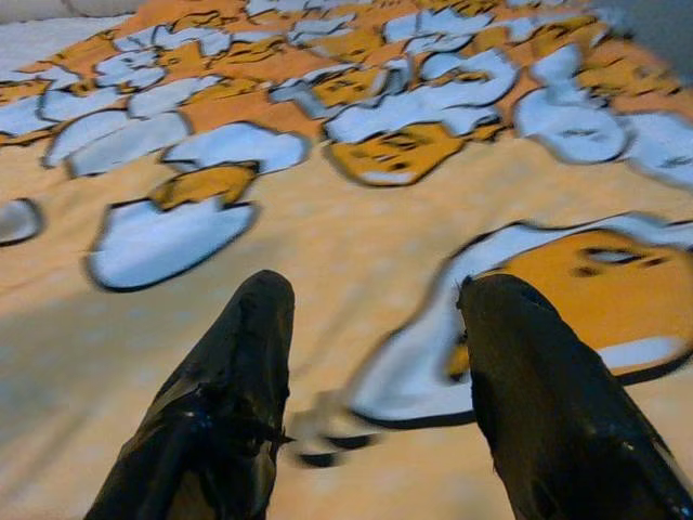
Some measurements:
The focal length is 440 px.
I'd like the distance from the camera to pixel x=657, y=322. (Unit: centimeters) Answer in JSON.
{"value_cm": 23.1}

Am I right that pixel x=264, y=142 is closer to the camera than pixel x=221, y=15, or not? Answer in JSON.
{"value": true}

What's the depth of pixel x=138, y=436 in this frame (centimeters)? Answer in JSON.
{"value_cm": 6.2}

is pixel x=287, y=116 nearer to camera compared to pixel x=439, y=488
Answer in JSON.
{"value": false}

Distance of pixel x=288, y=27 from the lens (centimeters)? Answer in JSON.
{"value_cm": 82.6}

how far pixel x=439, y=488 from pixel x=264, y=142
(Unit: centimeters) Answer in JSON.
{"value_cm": 35.9}

